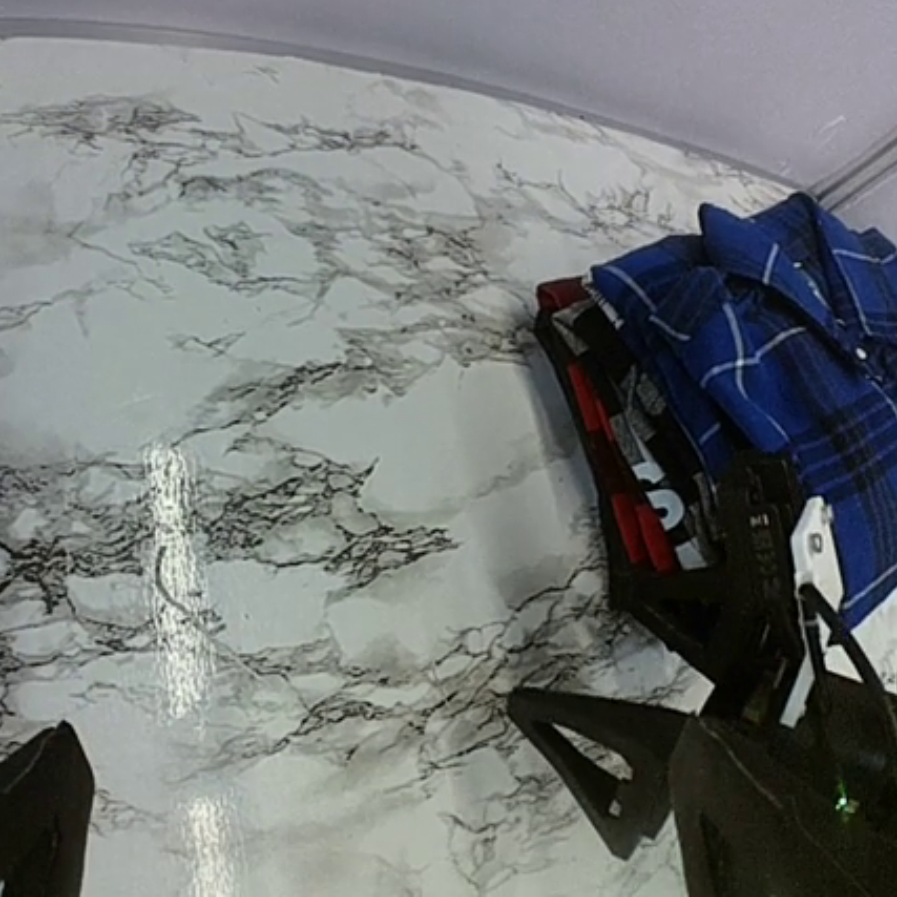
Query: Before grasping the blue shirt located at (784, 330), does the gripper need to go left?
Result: No.
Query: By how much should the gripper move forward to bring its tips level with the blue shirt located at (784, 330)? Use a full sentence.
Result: The fingertips would draw even with the blue shirt located at (784, 330) after a forward move of 219 millimeters.
